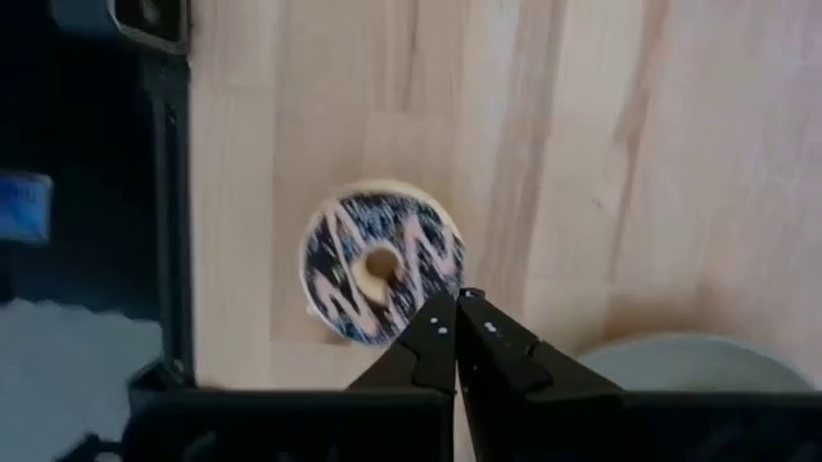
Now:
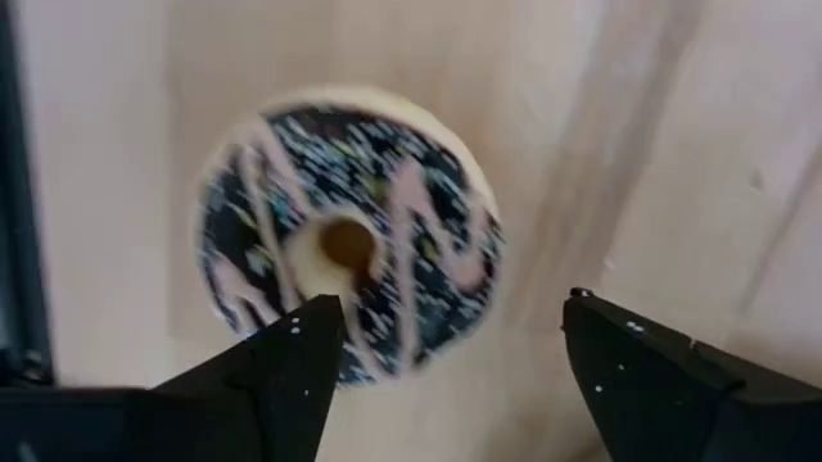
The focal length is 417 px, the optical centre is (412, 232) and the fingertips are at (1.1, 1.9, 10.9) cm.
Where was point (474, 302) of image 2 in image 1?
[452, 281]
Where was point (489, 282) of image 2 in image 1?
[460, 271]
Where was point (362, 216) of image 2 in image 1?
[390, 244]
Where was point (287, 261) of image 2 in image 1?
[352, 272]
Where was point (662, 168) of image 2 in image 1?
[547, 202]
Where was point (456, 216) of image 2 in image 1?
[437, 238]
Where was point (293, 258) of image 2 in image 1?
[355, 271]
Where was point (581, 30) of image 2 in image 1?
[491, 136]
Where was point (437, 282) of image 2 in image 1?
[432, 274]
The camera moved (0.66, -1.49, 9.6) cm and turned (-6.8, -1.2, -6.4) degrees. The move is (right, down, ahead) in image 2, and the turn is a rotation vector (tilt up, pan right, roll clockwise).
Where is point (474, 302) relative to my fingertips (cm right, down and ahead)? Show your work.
Match in image 1: (452, 281)
Lens distortion: small
Corrected for the turn = (452, 281) rotated by (6.8, 1.2, 6.4) degrees = (458, 236)
Parallax in y = 236 - 302 = -66 px
Pixels from centre = 236 - 232 = 4 px
Depth = (focal length * move down - pixels from centre * move ahead) / parallax = (417 * (-1.49) - 4 * 9.6) / (-66) = (-621.33 - 38.4) / (-66) = -659.73 / (-66) = 10.0 cm
Right of the camera = (x - centre x) * depth / focal length = (474 - 412) * 10.0 / 417 = 1.5 cm
Down from the camera = (y - centre y) * depth / focal length = (302 - 232) * 10.0 / 417 = 1.7 cm
Offset = (right, down, depth) - fingertips = (1.5, 1.7, 10.0) - (1.1, 1.9, 10.9) = (0.4, -0.2, -0.9) cm
Between the fingers? yes
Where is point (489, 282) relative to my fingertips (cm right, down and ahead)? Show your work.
Match in image 1: (460, 271)
Lens distortion: small
Corrected for the turn = (460, 271) rotated by (6.8, 1.2, 6.4) degrees = (467, 227)
Parallax in y = 227 - 282 = -55 px
Pixels from centre = 227 - 232 = -5 px
Depth = (focal length * move down - pixels from centre * move ahead) / parallax = (417 * (-1.49) - (-5) * 9.6) / (-55) = (-621.33 - (-48)) / (-55) = -573.33 / (-55) = 10.4 cm
Right of the camera = (x - centre x) * depth / focal length = (489 - 412) * 10.4 / 417 = 1.9 cm
Down from the camera = (y - centre y) * depth / focal length = (282 - 232) * 10.4 / 417 = 1.2 cm
Offset = (right, down, depth) - fingertips = (1.9, 1.2, 10.4) - (1.1, 1.9, 10.9) = (0.8, -0.7, -0.5) cm
Between the fingers? yes
